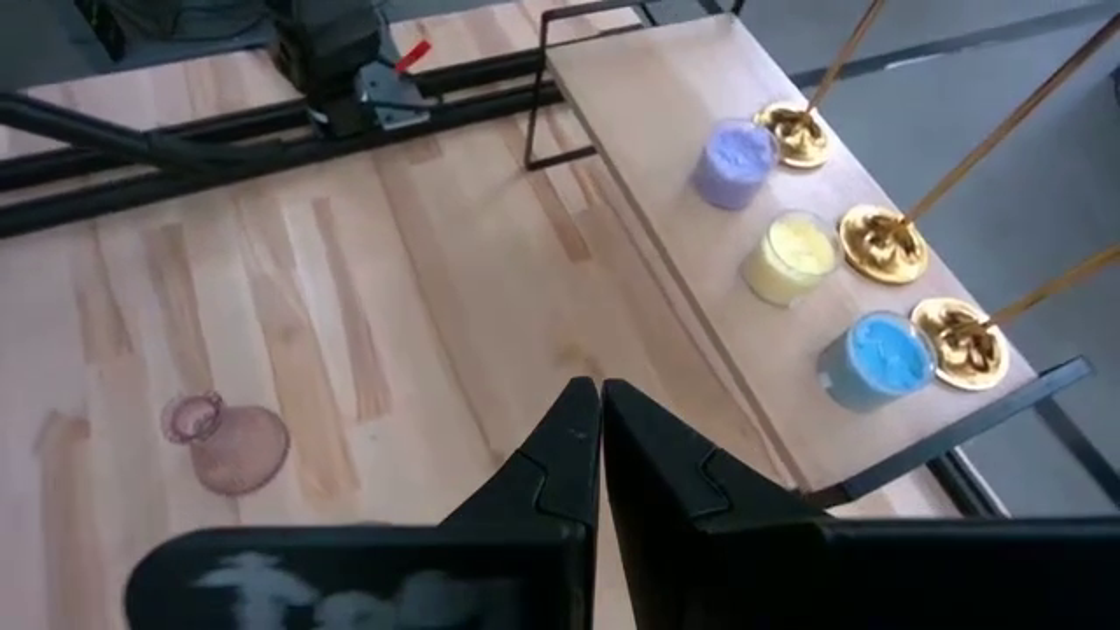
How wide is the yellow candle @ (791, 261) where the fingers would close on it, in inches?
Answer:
approx. 1.8 in
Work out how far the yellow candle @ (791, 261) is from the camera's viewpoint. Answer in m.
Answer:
approx. 0.357 m
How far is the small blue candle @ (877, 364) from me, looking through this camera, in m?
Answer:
approx. 0.334 m
